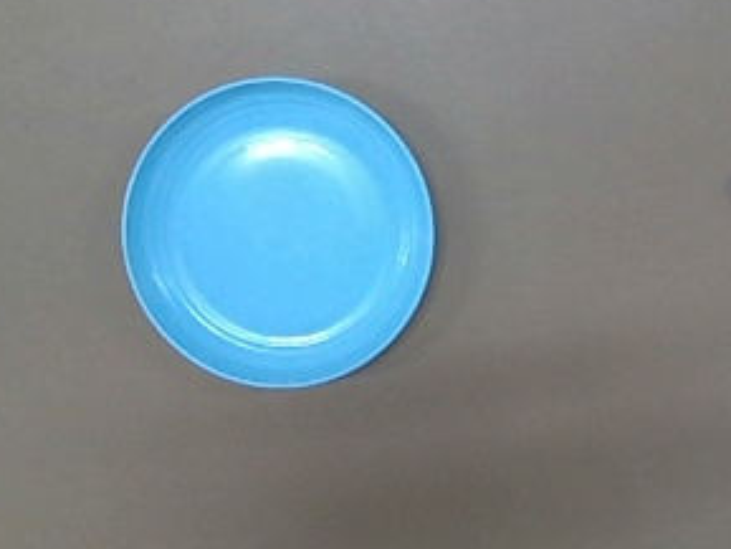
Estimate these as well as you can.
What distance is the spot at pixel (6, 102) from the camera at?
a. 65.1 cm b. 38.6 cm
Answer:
a.
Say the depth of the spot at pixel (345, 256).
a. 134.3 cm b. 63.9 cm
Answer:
b.
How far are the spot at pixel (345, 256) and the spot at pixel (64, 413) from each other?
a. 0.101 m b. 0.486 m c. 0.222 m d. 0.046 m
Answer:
c.
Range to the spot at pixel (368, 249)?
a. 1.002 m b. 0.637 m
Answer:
b.
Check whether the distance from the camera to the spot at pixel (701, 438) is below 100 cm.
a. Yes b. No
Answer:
a.
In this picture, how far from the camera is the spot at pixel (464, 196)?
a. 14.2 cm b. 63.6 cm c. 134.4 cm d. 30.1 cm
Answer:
b.
